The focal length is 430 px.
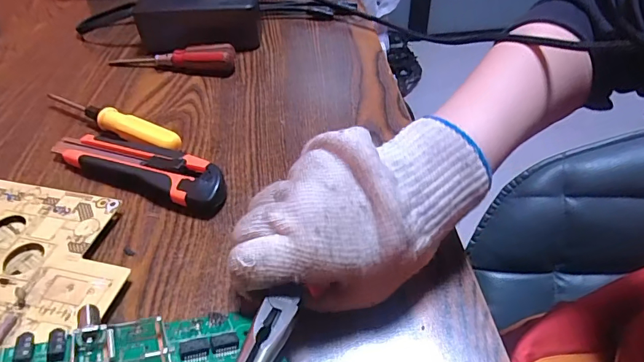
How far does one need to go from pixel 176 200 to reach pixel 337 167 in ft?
0.438

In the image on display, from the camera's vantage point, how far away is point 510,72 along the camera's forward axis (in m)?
0.272

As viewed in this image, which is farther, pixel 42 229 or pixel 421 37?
pixel 421 37

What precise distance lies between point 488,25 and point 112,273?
7.163 ft

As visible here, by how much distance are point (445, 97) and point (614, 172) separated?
4.986 ft

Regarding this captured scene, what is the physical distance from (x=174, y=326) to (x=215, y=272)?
6.4 centimetres

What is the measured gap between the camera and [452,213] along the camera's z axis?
22.9 cm

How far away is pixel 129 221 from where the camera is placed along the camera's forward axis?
0.304 m

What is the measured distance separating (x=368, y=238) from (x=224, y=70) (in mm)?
295

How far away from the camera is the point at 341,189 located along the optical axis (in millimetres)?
222

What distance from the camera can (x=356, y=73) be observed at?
1.429 feet

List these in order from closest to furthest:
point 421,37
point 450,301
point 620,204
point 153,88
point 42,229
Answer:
point 450,301 < point 42,229 < point 153,88 < point 620,204 < point 421,37

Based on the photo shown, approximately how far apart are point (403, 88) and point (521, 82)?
1.376 m

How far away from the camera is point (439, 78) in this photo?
6.403 ft

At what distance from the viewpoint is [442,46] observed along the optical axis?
1934mm

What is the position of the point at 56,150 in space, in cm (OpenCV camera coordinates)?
(-21.6, -2.5, 34.9)

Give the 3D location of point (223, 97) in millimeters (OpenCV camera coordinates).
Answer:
(-94, -80, 413)

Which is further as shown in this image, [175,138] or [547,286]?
[547,286]

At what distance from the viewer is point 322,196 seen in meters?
0.219

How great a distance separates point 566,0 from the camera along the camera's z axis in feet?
0.940

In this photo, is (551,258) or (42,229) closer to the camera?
(42,229)

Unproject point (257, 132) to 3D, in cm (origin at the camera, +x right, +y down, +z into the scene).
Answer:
(-5.6, -4.2, 37.3)

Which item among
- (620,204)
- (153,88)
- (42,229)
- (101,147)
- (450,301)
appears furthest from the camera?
(620,204)
